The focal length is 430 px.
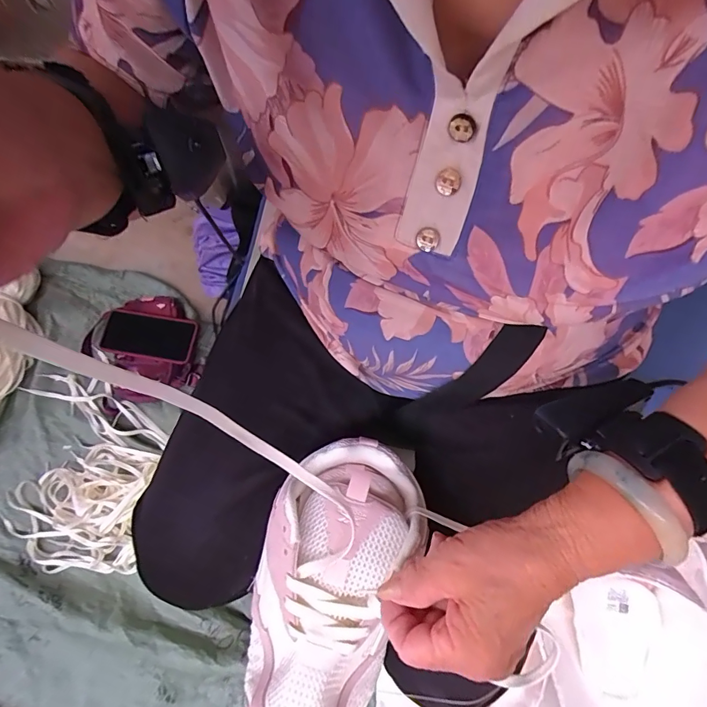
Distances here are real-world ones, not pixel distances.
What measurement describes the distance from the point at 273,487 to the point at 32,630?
0.610m

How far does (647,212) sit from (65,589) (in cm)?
86.7

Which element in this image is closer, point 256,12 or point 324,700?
point 256,12

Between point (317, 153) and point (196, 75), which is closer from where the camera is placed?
point (317, 153)

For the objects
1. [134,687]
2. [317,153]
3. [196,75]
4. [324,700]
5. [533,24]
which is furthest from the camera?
[134,687]

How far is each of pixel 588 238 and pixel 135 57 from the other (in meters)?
0.257

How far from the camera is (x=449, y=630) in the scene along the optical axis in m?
0.218

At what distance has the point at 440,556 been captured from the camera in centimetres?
23.2

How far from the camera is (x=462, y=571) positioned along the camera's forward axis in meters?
0.221

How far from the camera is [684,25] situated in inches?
5.60

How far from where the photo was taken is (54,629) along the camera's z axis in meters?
0.647

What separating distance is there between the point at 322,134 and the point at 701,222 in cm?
17.7

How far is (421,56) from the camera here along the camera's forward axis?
186mm

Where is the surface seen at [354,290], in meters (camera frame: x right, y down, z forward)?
(0.001, -0.047, 0.315)

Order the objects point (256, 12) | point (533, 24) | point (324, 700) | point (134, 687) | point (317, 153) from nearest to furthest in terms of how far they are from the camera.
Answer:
point (533, 24)
point (256, 12)
point (317, 153)
point (324, 700)
point (134, 687)

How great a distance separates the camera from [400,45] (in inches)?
7.36

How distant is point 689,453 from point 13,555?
906 mm

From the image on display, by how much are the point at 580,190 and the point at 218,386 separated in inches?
11.27

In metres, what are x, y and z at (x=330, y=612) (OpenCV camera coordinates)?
(-0.016, 0.178, 0.293)

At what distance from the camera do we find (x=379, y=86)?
0.201 m

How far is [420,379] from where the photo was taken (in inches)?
13.80

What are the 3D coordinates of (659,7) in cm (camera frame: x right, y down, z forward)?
(10.3, -11.6, 14.3)

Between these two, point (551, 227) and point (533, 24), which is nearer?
point (533, 24)
